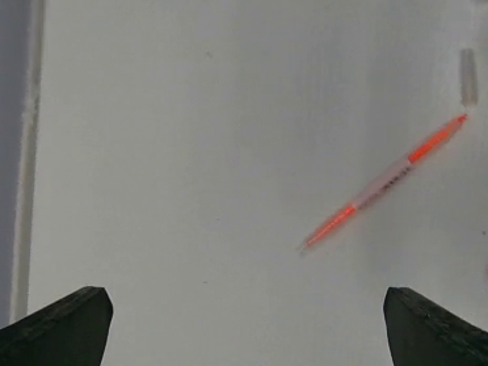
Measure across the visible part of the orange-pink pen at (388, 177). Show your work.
Physical size ≈ 14.3 cm
Edges: (303, 249), (466, 113)
Size in pixels = √((466 − 303)² + (249 − 113)²) = 212 px
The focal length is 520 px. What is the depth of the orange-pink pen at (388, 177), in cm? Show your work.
Depth = focal length × physical size ÷ size in pixels = 520 × 14.3 ÷ 212 = 35.1 cm
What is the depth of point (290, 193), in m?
0.381
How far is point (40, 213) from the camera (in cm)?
49.6
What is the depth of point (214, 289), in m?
0.411
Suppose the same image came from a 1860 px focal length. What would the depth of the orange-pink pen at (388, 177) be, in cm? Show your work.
Depth = focal length × physical size ÷ size in pixels = 1860 × 14.3 ÷ 212 = 125.5 cm
